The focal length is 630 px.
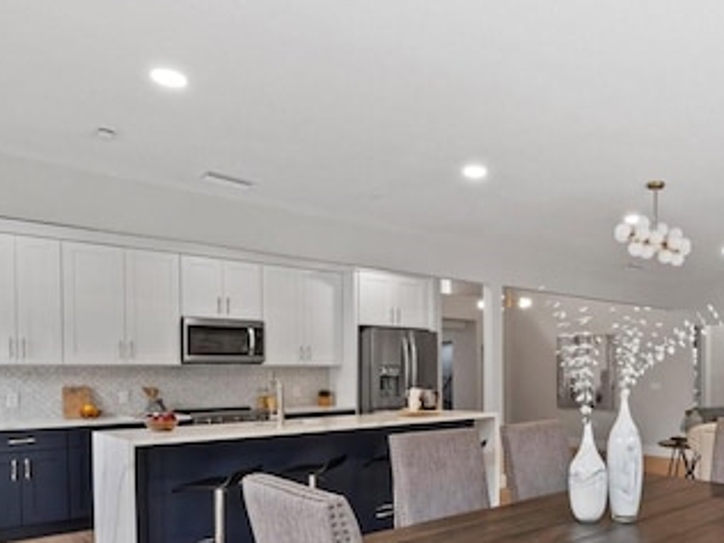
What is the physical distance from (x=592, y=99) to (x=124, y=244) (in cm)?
371

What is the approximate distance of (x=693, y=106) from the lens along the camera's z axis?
2973mm

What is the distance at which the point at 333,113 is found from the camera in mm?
3498

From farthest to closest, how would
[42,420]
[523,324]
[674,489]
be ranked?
[523,324], [42,420], [674,489]

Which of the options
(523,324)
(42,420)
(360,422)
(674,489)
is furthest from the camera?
(523,324)

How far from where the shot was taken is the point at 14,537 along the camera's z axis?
16.1 ft

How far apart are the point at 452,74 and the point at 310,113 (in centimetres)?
88

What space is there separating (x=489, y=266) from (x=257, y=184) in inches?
99.8

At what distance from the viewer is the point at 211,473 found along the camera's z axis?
3.94 m

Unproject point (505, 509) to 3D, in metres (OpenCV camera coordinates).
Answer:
(0.53, 0.89, 2.19)

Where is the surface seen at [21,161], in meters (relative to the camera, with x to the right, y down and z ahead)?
(-2.02, -0.61, 4.67)

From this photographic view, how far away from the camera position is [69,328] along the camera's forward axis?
17.0 feet

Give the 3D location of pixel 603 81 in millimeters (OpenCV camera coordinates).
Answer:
(1103, -845, 2831)

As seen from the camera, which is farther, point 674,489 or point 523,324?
point 523,324

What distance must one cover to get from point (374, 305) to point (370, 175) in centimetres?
181

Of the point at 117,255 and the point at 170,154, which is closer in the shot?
the point at 170,154

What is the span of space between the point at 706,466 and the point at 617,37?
357 centimetres

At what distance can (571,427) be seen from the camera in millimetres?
9545

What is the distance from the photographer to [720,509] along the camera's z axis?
6.58 feet

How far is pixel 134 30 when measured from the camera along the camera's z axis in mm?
2876

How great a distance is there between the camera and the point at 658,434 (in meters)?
8.45

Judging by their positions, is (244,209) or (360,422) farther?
(244,209)

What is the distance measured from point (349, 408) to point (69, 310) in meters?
2.31
